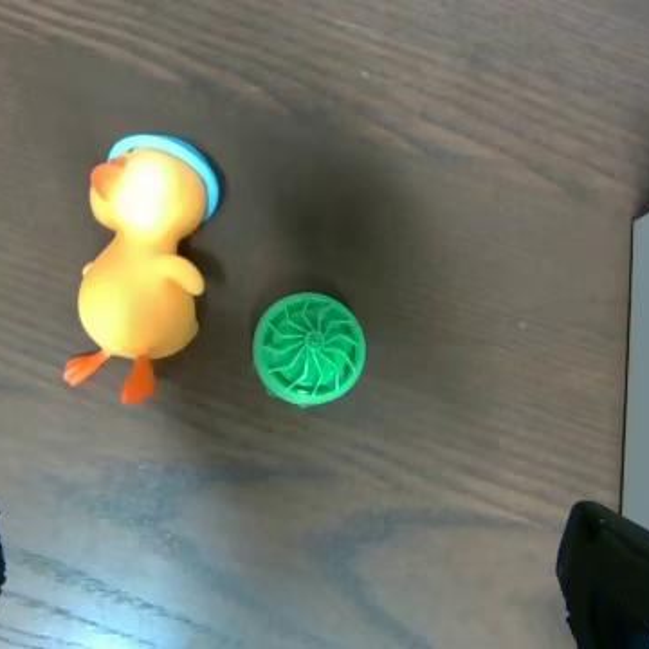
Q1. Where's the duck at x=154, y=186 relative to the claw, left or right?
A1. left

Q2. Where's the green toy at x=310, y=336 relative to the claw, left or right?
A2. right

Q3. tcp to the green toy at x=310, y=336 along the approach axis, how far
A3. 16.5 cm

